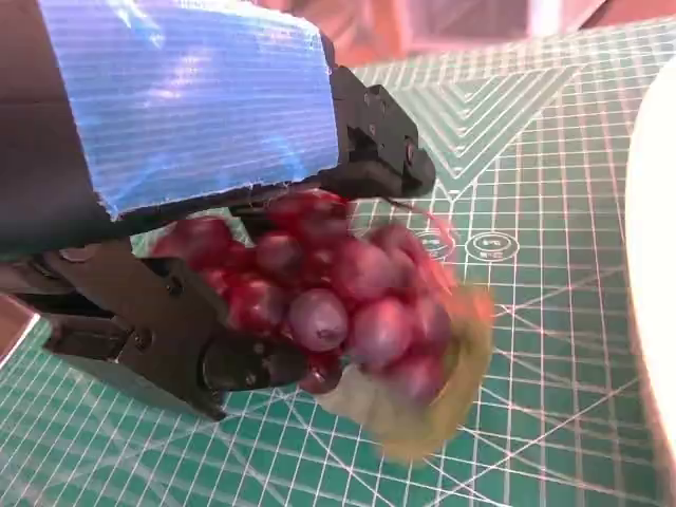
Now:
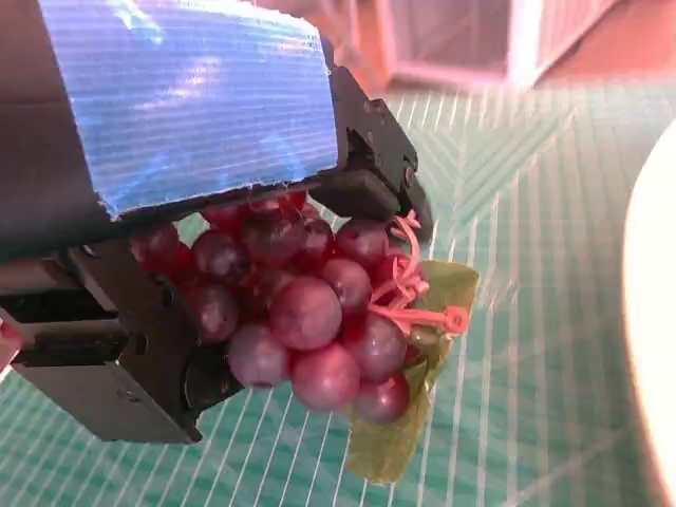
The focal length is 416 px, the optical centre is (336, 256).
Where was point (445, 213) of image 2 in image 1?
[448, 162]
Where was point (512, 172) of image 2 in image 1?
[517, 121]
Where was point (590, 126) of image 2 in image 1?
[599, 70]
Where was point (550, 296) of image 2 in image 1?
[554, 237]
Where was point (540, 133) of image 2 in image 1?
[546, 81]
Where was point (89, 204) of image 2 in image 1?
on the gripper
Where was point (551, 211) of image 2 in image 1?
[557, 156]
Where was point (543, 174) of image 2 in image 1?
[549, 121]
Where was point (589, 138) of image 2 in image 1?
[598, 83]
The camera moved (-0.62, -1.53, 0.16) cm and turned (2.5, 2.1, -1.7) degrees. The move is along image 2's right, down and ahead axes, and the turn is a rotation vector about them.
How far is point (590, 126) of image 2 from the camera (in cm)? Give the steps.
In image 1: (599, 70)
Lens distortion: small
Without the rotation = (599, 70) rotated by (-2.5, -2.1, 1.7) degrees = (579, 102)
Disparity in y = 102 - 126 = -24 px
Pixels from centre = 102 - 256 = -154 px
Depth = (focal length · move down - pixels from centre · move ahead) / disparity = (416 · (-1.53) - (-154) · 0.16) / (-24) = (-636.48 - (-24.64)) / (-24) = -611.84 / (-24) = 25.5 cm
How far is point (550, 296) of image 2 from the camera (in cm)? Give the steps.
In image 1: (554, 237)
Lens distortion: small
Without the rotation = (554, 237) rotated by (-2.5, -2.1, 1.7) degrees = (535, 261)
Disparity in y = 261 - 296 = -35 px
Pixels from centre = 261 - 256 = 5 px
Depth = (focal length · move down - pixels from centre · move ahead) / disparity = (416 · (-1.53) - 5 · 0.16) / (-35) = (-636.48 - 0.8) / (-35) = -637.28 / (-35) = 18.2 cm
